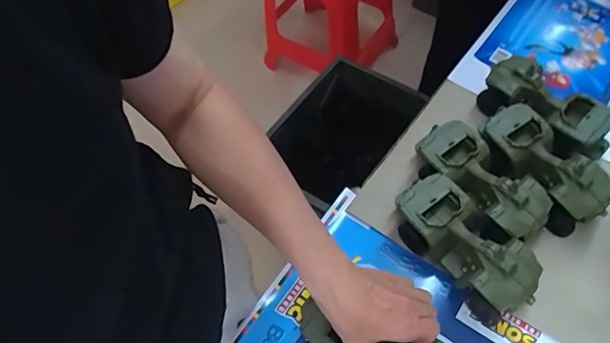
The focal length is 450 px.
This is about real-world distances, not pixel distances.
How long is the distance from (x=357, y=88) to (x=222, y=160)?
0.890 metres

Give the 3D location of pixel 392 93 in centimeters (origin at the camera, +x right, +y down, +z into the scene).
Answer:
(23.5, -20.7, 117.1)

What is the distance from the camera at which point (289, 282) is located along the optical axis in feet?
1.796

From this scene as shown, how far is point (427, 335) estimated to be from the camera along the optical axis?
16.14 inches

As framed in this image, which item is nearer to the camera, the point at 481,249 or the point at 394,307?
the point at 394,307

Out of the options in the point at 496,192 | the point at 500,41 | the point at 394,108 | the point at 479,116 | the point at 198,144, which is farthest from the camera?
the point at 394,108

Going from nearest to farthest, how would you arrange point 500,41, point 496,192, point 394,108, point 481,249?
1. point 481,249
2. point 496,192
3. point 500,41
4. point 394,108

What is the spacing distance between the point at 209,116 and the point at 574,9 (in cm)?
71.0

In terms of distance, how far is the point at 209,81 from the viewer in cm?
38.8

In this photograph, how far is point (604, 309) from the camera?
1.644 ft

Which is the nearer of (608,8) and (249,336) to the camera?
(249,336)

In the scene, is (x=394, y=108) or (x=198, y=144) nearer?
(x=198, y=144)

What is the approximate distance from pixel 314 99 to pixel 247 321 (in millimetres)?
838

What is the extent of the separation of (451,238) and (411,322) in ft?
0.464

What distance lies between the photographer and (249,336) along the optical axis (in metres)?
0.520

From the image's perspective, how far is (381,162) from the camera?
25.55 inches

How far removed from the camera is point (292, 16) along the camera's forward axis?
1816mm

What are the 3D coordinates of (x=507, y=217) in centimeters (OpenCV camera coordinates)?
(23.7, 5.4, 49.4)

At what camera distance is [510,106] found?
583 millimetres

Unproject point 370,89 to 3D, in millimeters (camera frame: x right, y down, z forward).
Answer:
(182, -223, 1205)

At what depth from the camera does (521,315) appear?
494mm

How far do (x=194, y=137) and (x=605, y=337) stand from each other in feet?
1.632

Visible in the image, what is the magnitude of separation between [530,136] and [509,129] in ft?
0.098
